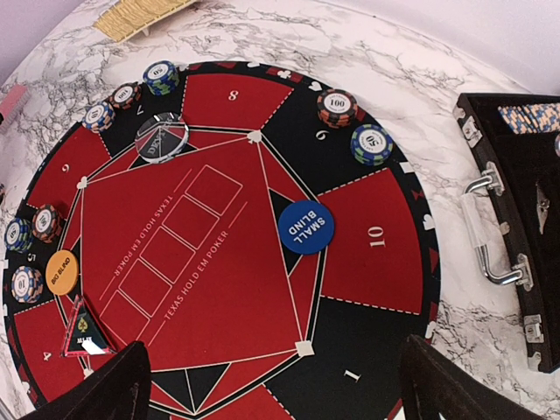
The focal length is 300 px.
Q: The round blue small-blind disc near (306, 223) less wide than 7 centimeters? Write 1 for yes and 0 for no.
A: 1
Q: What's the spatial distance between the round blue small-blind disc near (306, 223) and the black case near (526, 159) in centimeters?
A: 25.9
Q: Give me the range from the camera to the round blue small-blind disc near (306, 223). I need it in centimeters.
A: 25.8
